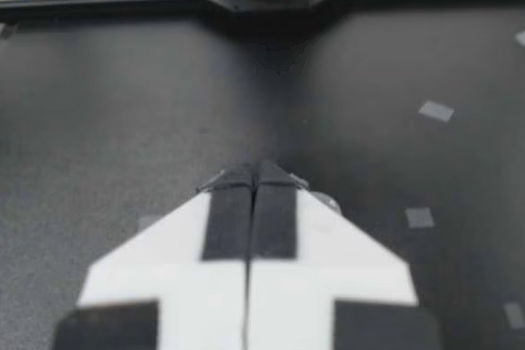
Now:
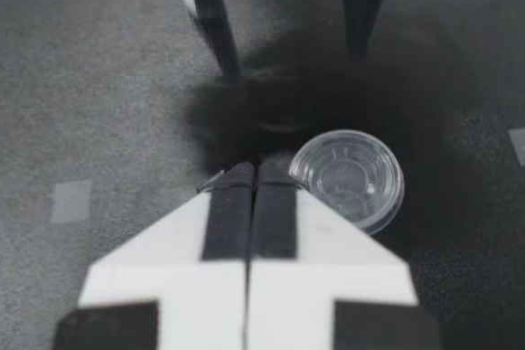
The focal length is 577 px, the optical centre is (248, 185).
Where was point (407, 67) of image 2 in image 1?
[352, 173]
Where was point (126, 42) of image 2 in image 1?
[189, 148]
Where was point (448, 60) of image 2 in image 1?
[375, 172]
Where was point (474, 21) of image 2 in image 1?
[392, 154]
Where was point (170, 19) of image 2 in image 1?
[216, 138]
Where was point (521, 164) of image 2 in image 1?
[410, 225]
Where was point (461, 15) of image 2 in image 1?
[384, 150]
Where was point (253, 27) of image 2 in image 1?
[265, 146]
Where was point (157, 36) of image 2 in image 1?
[207, 146]
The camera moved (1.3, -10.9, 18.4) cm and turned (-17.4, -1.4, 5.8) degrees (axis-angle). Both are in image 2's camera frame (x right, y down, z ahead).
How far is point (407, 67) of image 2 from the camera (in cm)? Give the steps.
Match in image 1: (352, 173)
Lens distortion: small
Without the rotation = (352, 173) rotated by (17.4, 1.4, -5.8) degrees = (362, -22)
Disparity in y = -22 - 67 = -89 px
Pixels from centre = -22 - 185 = -207 px
Depth = (focal length * move down - pixels from centre * move ahead) / disparity = (577 * (-10.9) - (-207) * 18.4) / (-89) = (-6289.3 - (-3808.8)) / (-89) = -2480.5 / (-89) = 27.9 cm
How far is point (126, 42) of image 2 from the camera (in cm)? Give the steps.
Match in image 1: (189, 148)
Lens distortion: small
Without the rotation = (189, 148) rotated by (17.4, 1.4, -5.8) degrees = (187, -31)
Disparity in y = -31 - 42 = -73 px
Pixels from centre = -31 - 185 = -216 px
Depth = (focal length * move down - pixels from centre * move ahead) / disparity = (577 * (-10.9) - (-216) * 18.4) / (-73) = (-6289.3 - (-3974.4)) / (-73) = -2314.9 / (-73) = 31.7 cm
